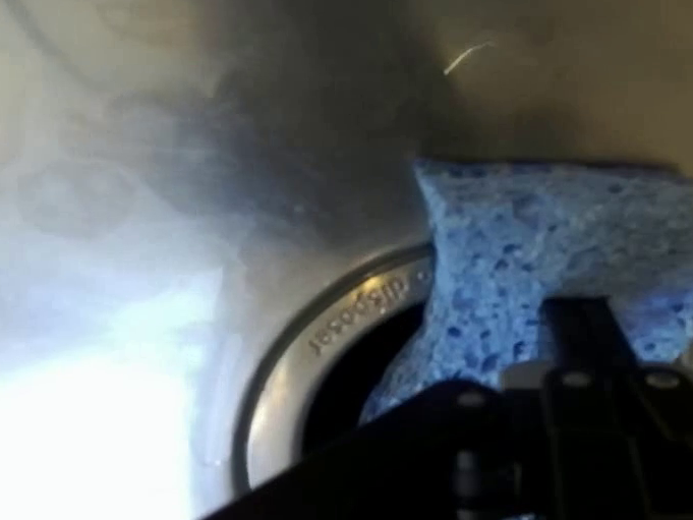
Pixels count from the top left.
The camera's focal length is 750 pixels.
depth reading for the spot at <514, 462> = 0.119 m
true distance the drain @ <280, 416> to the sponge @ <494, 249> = 0.065 m
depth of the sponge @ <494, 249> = 0.160 m
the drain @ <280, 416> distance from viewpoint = 0.181 m
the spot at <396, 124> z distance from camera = 0.154 m
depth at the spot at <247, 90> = 0.148 m
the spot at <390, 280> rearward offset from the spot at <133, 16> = 0.029 m
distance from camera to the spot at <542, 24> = 0.148 m
